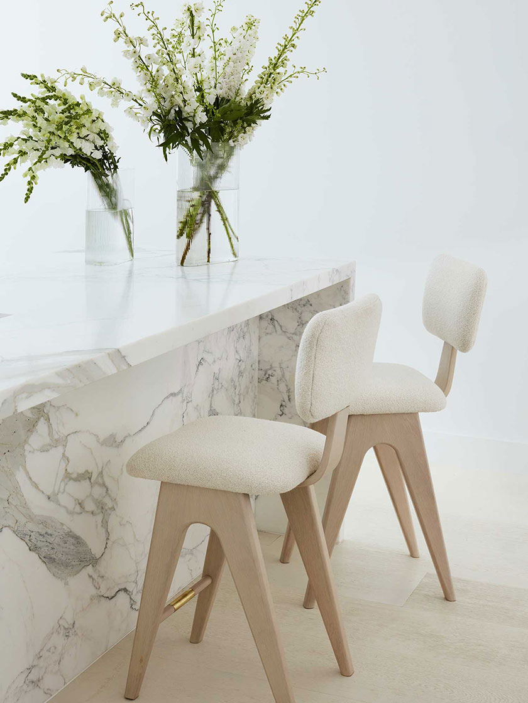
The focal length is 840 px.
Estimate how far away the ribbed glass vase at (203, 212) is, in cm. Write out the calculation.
Edge pixels: (208, 154), (206, 264)
Real size ~ 28.8 cm
Size in the image = sqrt((208 - 206)**2 + (264 - 154)**2) = 110 px
Depth = focal length * real size / size in the image = 840 * 28.8 / 110 = 219.9 cm
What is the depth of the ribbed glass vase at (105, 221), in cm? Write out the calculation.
Edge pixels: (117, 176), (116, 264)
Real size ~ 22.9 cm
Size in the image = sqrt((117 - 116)**2 + (264 - 176)**2) = 88 px
Depth = focal length * real size / size in the image = 840 * 22.9 / 88 = 218.6 cm
